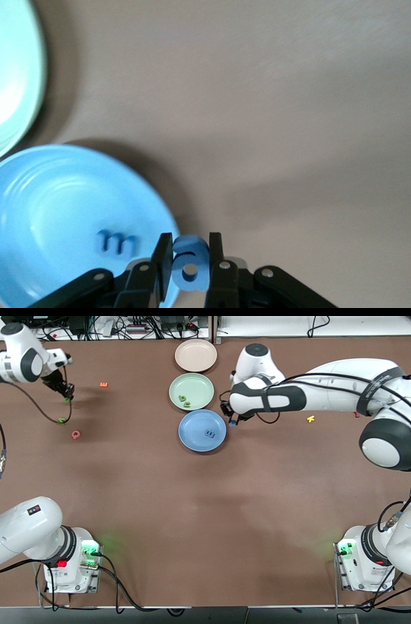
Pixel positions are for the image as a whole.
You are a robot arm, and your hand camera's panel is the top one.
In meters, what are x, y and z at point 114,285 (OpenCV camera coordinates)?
(-0.041, 0.058, 0.109)

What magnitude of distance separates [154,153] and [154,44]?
0.090 metres

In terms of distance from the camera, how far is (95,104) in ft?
0.700

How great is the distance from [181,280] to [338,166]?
15.6 centimetres

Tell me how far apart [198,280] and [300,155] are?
0.427 ft

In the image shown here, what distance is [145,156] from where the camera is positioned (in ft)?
0.723

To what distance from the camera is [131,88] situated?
8.17 inches

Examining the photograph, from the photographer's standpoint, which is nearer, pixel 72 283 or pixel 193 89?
pixel 72 283

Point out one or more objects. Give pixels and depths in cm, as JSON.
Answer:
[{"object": "blue foam letter", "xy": [191, 264], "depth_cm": 14.5}]

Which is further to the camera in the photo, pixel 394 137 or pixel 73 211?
pixel 73 211

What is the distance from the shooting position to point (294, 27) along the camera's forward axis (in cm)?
18.7

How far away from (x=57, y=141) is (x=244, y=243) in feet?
0.643

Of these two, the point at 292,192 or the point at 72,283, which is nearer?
the point at 72,283

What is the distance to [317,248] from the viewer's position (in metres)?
0.226

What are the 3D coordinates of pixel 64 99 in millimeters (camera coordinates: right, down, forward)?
(-125, -48, 215)

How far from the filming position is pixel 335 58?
0.622 ft

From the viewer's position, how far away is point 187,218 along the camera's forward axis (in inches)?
9.06

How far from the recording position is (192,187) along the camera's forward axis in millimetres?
223
